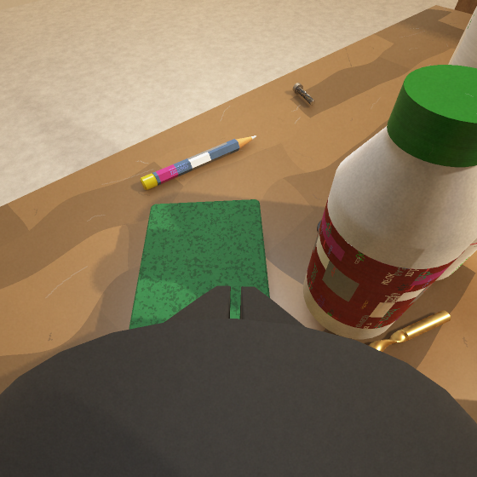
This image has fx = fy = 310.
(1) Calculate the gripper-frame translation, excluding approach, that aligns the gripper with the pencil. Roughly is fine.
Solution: Left by 0.03 meters, up by 0.03 meters.
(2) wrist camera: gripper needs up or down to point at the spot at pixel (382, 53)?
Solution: Up.
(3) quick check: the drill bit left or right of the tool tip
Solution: Right.
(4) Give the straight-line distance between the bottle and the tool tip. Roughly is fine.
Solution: 0.06 meters.
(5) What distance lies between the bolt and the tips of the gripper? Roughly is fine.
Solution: 0.26 meters.
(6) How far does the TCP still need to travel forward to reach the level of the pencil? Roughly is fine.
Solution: 0.14 meters.
